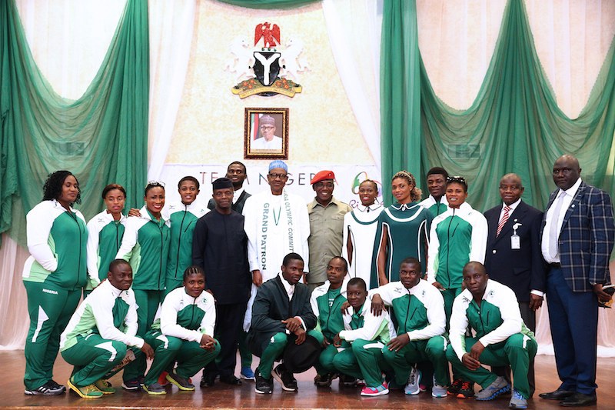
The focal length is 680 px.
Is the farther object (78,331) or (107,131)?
(107,131)

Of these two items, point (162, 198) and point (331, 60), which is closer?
point (162, 198)

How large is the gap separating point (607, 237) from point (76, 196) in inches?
140

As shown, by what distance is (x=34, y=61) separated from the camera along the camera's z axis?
24.4ft

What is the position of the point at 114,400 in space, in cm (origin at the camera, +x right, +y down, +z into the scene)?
(-123, 124, 434)

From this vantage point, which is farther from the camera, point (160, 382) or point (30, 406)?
point (160, 382)

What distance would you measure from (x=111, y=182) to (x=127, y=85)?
1059mm

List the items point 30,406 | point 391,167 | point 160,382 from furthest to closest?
point 391,167, point 160,382, point 30,406

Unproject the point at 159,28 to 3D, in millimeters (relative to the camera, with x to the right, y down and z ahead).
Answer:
(-1620, -1936, 7461)

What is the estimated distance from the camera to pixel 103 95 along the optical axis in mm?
7320

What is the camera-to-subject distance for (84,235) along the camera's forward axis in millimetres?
4754

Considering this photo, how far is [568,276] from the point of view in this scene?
14.4ft

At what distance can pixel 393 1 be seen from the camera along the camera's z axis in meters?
7.26

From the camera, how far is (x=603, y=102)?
281 inches

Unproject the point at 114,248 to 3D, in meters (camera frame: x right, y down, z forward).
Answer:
(-1.45, 0.32, 5.13)

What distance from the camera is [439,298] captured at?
4621 mm

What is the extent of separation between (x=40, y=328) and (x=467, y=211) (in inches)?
118

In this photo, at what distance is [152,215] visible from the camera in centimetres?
502

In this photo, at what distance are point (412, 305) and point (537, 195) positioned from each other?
3.14m

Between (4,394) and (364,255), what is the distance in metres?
2.67

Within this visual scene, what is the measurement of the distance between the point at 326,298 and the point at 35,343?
6.55 ft

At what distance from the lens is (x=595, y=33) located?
7359 millimetres

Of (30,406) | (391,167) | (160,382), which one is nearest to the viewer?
(30,406)
